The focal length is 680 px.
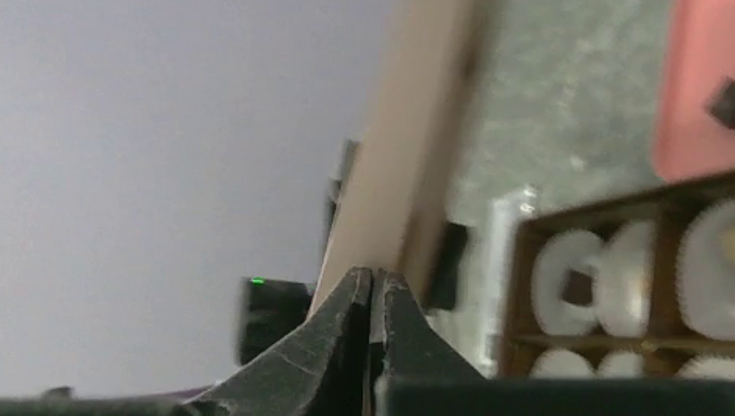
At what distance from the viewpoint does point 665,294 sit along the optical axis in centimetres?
42.3

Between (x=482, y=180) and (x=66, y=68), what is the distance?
1.644ft

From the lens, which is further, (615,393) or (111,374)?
(111,374)

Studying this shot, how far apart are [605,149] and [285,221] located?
0.45 m

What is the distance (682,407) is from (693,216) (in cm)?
44.5

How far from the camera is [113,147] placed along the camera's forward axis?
825mm

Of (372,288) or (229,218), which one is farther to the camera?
(229,218)

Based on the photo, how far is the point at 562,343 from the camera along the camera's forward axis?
52.0 cm

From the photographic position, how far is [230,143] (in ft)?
2.83

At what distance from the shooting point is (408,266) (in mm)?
145

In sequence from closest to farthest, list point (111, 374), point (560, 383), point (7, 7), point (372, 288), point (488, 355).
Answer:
point (560, 383), point (372, 288), point (488, 355), point (7, 7), point (111, 374)

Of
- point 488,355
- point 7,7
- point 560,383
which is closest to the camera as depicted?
point 560,383

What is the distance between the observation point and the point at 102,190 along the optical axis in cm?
82.6

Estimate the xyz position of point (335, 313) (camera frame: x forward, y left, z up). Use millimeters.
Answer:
(111, 5, -17)

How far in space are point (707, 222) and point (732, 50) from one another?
133 millimetres

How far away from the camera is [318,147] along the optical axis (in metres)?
0.90

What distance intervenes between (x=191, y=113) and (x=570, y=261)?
506 mm

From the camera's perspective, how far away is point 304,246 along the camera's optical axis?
2.960 feet

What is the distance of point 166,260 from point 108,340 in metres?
0.12

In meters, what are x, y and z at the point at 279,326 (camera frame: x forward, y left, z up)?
(0.524, 0.067, -0.090)

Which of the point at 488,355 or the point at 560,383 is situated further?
the point at 488,355

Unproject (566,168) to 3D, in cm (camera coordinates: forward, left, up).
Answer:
(62.7, -18.7, 3.7)

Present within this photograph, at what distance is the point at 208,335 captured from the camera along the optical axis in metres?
0.88
